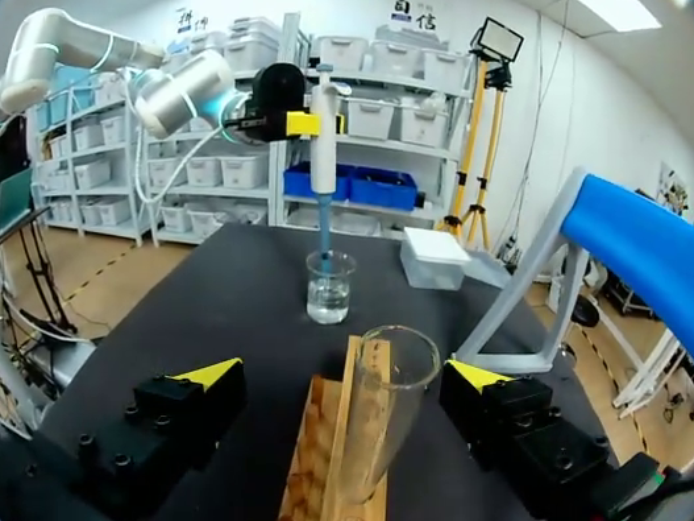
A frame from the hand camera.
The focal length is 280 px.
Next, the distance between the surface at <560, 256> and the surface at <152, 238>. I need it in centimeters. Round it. 406
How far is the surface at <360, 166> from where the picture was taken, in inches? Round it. 85
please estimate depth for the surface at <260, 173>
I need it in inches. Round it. 73
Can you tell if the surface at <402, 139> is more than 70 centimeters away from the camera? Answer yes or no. yes
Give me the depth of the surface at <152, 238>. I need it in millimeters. 2201
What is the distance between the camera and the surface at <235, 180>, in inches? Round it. 70
